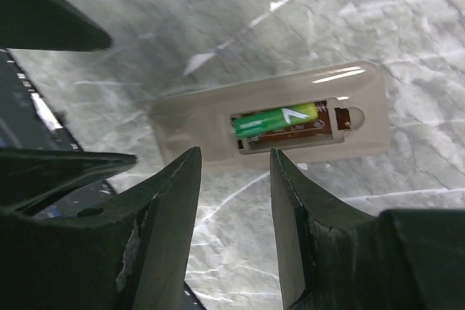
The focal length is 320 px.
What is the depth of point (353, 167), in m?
0.18
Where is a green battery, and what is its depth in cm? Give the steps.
Position in the image: (252, 125)
Edges: (235, 129), (317, 109)
Apparent size = √((317 - 235)² + (129 - 109)²) = 84 px
Actual size ≈ 4.3 cm
Distance from the camera = focal length · actual size / apparent size = 320 · 4.3 / 84 = 16.4 cm
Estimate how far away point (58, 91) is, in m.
0.22
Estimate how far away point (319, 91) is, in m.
0.16
